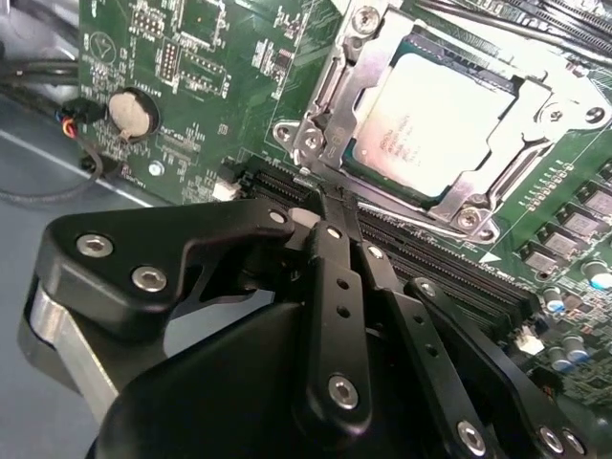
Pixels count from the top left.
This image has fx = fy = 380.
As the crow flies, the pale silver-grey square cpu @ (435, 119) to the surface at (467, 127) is 11 mm.
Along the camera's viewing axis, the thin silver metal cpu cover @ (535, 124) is 126 mm out.
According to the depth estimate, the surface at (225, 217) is 99 mm from the camera.
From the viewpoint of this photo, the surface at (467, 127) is 130 mm away.
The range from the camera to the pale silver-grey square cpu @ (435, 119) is 131 mm.
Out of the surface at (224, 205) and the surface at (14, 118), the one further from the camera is the surface at (14, 118).
